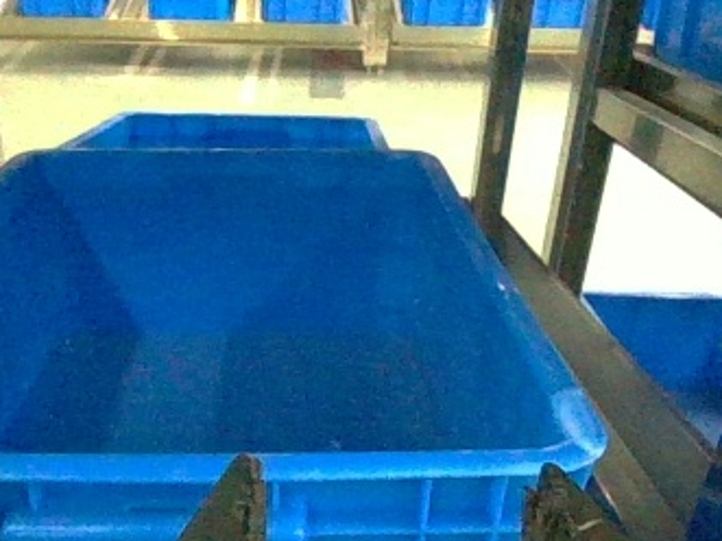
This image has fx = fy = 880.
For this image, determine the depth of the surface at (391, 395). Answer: ~25.8 in
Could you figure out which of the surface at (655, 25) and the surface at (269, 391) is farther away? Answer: The surface at (655, 25)
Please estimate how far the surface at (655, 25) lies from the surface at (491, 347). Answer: ~32.1 in
